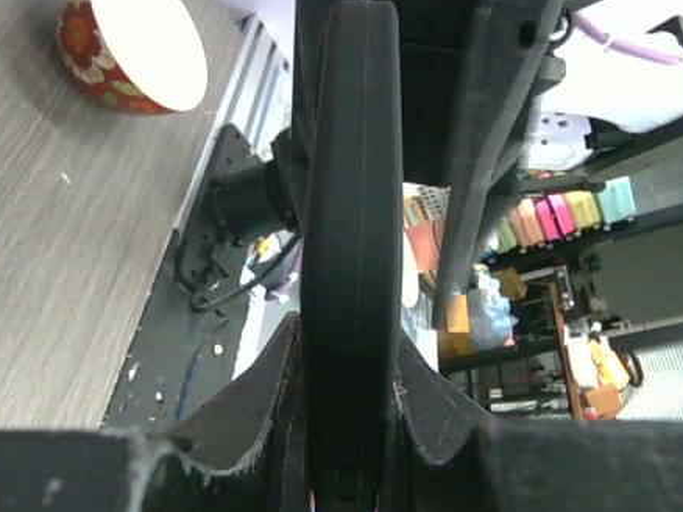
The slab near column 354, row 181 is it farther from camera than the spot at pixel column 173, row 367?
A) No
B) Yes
A) No

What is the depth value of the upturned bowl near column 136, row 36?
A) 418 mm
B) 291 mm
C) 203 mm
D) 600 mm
A) 418 mm

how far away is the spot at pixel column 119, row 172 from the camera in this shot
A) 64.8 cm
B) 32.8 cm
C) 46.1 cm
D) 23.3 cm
C) 46.1 cm

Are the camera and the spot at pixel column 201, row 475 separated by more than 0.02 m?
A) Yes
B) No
A) Yes

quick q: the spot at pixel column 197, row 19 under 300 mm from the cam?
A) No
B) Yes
A) No

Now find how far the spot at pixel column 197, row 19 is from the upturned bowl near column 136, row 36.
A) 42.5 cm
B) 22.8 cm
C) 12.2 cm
B) 22.8 cm

